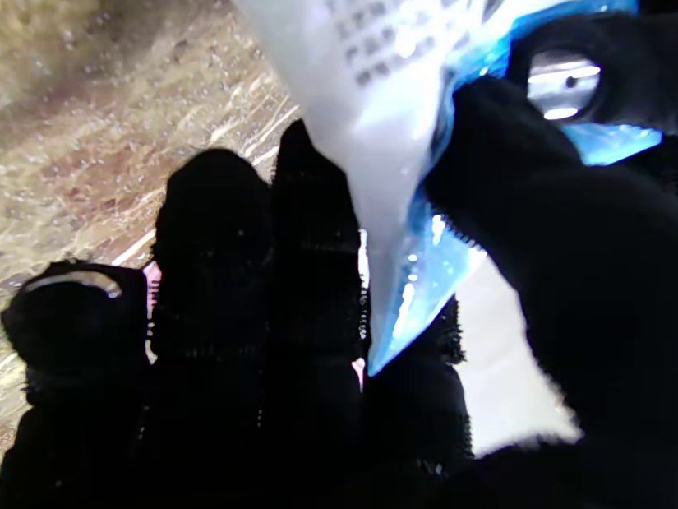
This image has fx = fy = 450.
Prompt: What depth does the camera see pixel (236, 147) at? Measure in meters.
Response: roughly 0.169 meters

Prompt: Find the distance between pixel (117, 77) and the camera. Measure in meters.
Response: roughly 0.094 meters

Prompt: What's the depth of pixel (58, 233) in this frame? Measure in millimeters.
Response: roughly 125 millimeters

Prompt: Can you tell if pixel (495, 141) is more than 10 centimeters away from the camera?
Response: no

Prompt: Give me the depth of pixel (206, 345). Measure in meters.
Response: roughly 0.079 meters

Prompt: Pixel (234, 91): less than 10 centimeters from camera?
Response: no

